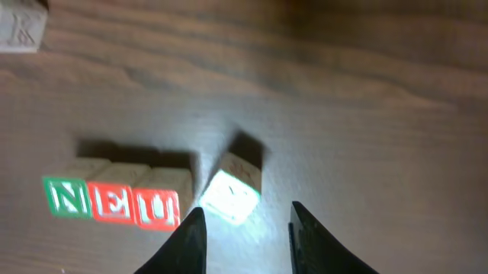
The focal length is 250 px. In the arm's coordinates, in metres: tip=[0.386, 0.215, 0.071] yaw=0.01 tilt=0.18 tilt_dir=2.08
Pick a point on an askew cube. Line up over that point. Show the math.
Askew cube: pixel (232, 191)
Where the gripper would land: (252, 155)
Offset right in the image ≈ -0.009 m
Offset up in the image ≈ -0.010 m
Image right, in the arm's axes = (cos(yaw), sin(yaw)) = (cos(0.01), sin(0.01)) = (1.000, 0.010)
Image up, in the arm's axes = (-sin(yaw), cos(yaw)) = (-0.010, 1.000)
Move = offset right × image right + offset up × image up = -0.009 × (1.000, 0.010) + (-0.010) × (-0.010, 1.000) = (-0.009, -0.010) m
New position = tip + move = (0.386, 0.215) + (-0.009, -0.010) = (0.377, 0.205) m
Length of the move = √((-0.009)² + (-0.010)²) = 0.013 m
Lined up before moving (within 0.02 m)? 0.013 < 0.02, so yes
